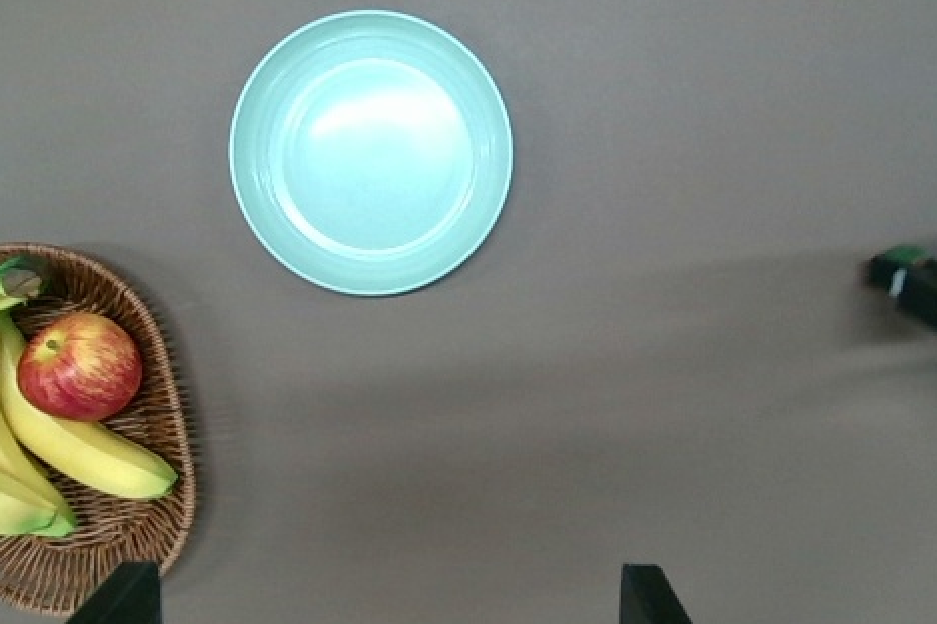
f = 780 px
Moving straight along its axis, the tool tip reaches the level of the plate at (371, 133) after 40.9 centimetres.
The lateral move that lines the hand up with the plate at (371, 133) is 4.2 centimetres to the left.
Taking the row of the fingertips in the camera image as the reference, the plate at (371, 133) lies above it.
